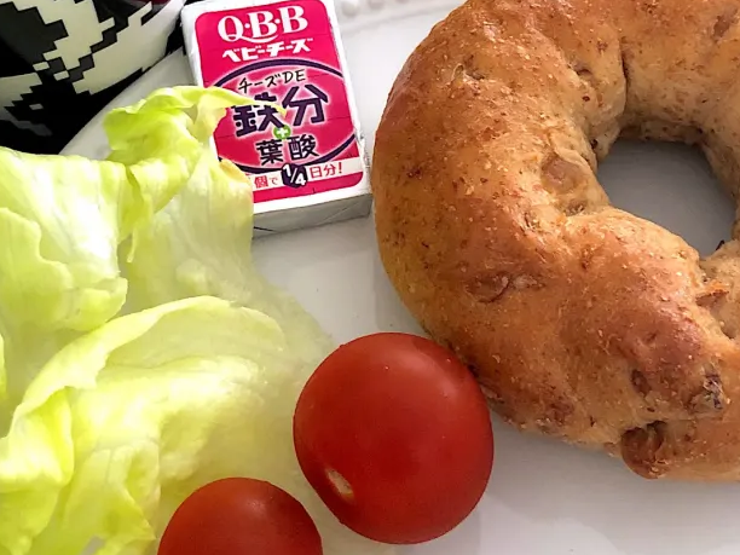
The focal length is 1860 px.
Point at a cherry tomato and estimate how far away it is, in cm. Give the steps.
Position in the image: (395, 438)
Edges: (352, 341), (439, 535)
Span in pixels = sqrt((439 - 352)**2 + (535 - 341)**2) = 213 px
Actual span ~ 3.3 cm
Depth = focal length * actual span / span in pixels = 1860 * 3.3 / 213 = 28.8 cm
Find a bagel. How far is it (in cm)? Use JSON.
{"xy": [634, 287], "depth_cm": 29.0}
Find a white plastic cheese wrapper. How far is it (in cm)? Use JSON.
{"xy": [283, 103], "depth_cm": 32.9}
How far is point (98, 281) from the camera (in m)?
0.289
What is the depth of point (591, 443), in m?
0.296
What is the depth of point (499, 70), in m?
0.311
